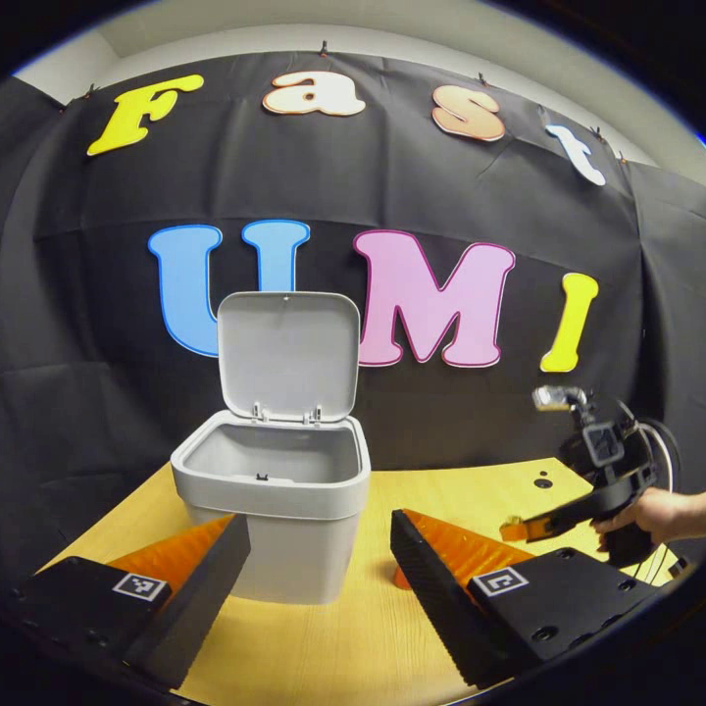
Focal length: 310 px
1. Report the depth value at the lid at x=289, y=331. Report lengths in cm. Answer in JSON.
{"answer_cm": 43}
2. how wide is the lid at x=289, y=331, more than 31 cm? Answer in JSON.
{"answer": false}
